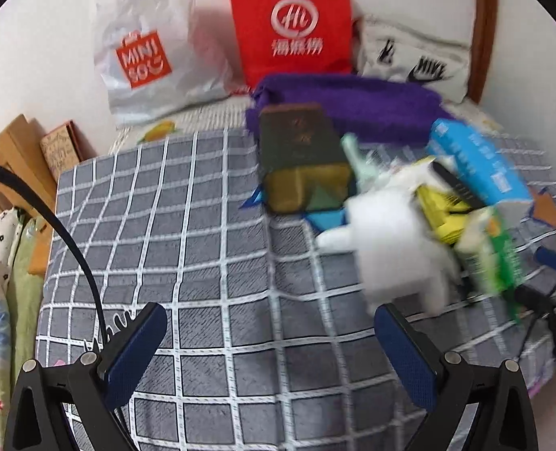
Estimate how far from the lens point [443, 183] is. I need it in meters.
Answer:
Looks like 0.215 m.
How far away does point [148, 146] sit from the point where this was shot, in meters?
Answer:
Approximately 0.311 m.
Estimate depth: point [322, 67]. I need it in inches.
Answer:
16.6 in.
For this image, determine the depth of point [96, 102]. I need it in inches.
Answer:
19.2 in.
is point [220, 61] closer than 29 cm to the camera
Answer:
No
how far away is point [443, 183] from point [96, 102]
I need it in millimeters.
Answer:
They're about 788 mm apart.
